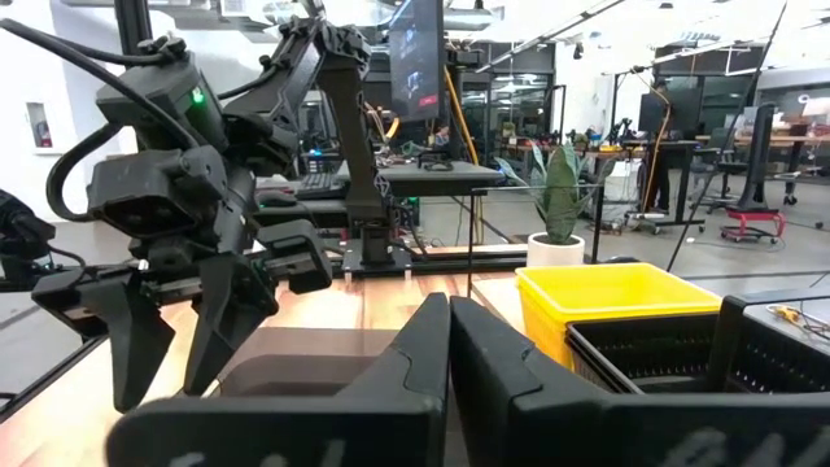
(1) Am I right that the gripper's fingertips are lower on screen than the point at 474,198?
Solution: yes
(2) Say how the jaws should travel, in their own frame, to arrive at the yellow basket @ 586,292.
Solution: right 182 mm, down 168 mm and forward 319 mm
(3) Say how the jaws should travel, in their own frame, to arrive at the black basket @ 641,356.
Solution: right 182 mm, down 164 mm and forward 199 mm
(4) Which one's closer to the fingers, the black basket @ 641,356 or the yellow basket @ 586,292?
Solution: the black basket
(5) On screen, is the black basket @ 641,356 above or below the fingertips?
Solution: below
